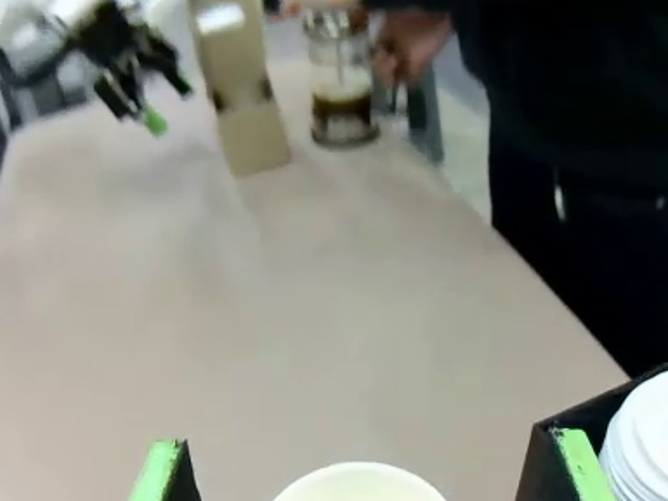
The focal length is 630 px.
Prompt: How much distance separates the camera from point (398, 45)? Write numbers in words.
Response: eight hundred forty-one millimetres

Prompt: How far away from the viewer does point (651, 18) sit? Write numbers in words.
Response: five hundred eight millimetres

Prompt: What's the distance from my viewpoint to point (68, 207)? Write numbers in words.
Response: eight hundred twenty-nine millimetres

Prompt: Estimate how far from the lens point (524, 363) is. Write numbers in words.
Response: five hundred twenty-eight millimetres

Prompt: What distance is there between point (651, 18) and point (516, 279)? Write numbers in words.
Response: two hundred ninety millimetres

